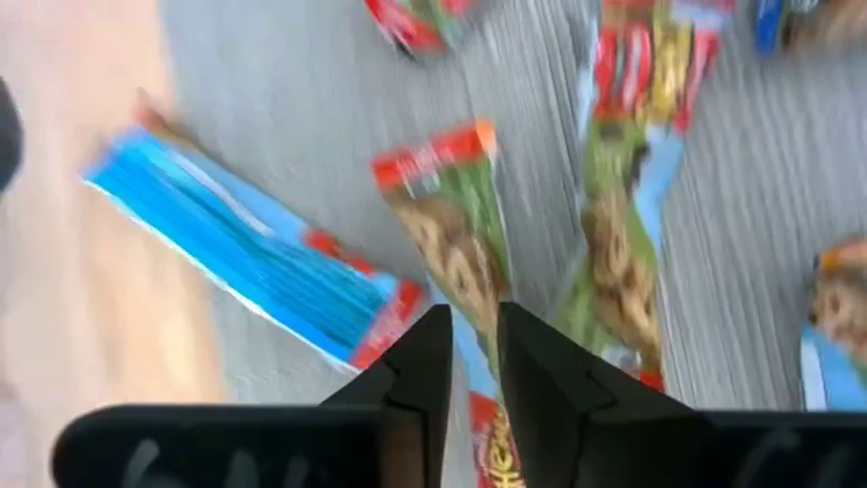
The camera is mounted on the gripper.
Need the vertical delta between the gripper's pointing axis and the red-green-orange bar at (x=454, y=232) in gripper coordinates. Measure in mm.

It's 11 millimeters up.

How far is the red-green-orange bar at (x=454, y=232) in front of your fingers, counting only the gripper's forward direction (mm)?

Approx. 41 millimeters.

what sideways move puts the gripper in line with the red-green-orange bar at (x=454, y=232) (mm)?

Around 5 millimeters left.

